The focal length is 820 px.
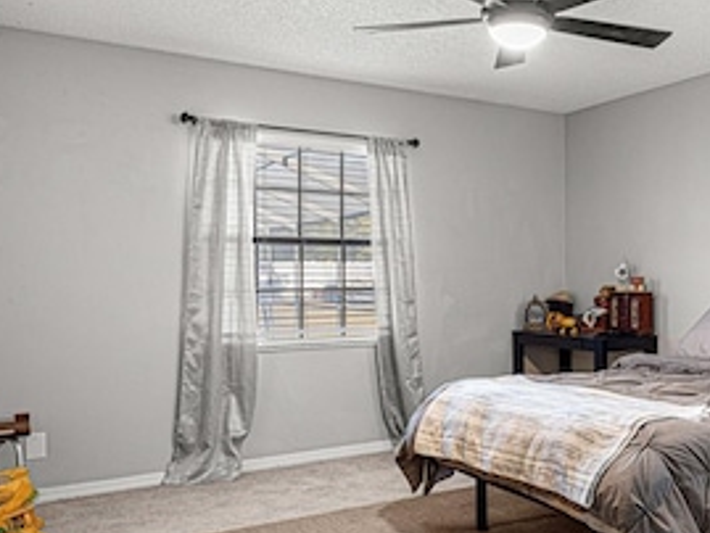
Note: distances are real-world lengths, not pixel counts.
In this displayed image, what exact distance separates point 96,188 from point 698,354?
11.7 feet

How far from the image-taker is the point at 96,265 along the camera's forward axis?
5.02 metres

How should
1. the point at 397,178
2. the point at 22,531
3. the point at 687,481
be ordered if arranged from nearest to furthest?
the point at 687,481 < the point at 22,531 < the point at 397,178

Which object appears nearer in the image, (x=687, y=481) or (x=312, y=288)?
(x=687, y=481)

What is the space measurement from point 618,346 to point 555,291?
98 centimetres

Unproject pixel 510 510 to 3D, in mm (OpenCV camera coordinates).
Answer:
(793, 1232, 4052)

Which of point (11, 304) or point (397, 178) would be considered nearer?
point (11, 304)

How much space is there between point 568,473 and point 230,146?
10.6 feet

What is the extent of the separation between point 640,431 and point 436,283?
3.23 meters

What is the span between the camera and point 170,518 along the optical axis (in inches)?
172

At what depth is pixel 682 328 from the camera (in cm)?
534

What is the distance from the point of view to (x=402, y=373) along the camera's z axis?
570 cm

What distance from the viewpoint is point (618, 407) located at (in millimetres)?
3159

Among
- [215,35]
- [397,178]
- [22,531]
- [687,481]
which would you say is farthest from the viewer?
[397,178]

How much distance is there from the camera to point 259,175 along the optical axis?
5469mm

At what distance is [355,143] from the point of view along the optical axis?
569 cm

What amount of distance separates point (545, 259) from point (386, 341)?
1557 mm

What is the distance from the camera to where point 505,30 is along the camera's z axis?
3137 mm

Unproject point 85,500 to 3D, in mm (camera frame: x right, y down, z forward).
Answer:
(-1414, 1275, 4813)

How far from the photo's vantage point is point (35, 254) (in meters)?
4.89

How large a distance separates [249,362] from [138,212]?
1096mm

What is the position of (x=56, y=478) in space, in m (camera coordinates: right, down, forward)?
(-1.59, 1.17, 4.90)

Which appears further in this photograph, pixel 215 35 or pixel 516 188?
pixel 516 188
